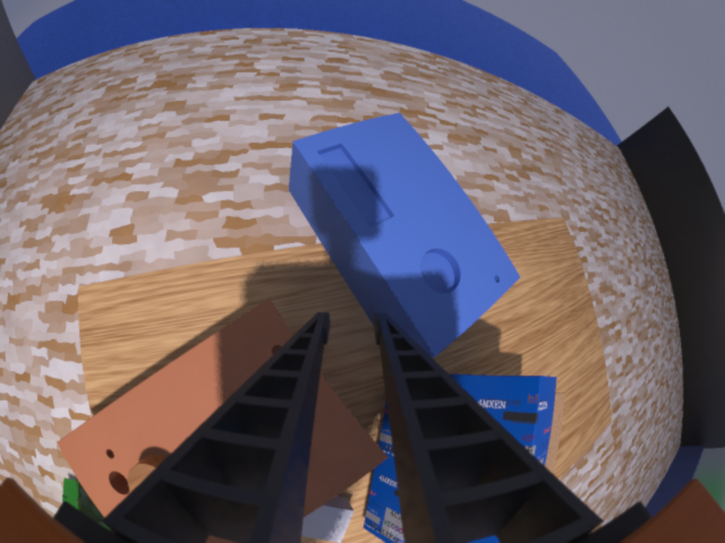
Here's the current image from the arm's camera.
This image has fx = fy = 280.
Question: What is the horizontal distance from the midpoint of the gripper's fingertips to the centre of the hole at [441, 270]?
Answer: 81 mm

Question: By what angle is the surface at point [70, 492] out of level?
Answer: 90°

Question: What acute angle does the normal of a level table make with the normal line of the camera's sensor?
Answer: 23°

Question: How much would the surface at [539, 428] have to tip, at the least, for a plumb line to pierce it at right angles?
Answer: 22°

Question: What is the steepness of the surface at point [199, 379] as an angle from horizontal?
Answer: 0°

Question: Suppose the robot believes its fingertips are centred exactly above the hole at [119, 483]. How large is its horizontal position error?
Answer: 188 mm

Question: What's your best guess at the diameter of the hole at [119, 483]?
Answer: 18 mm

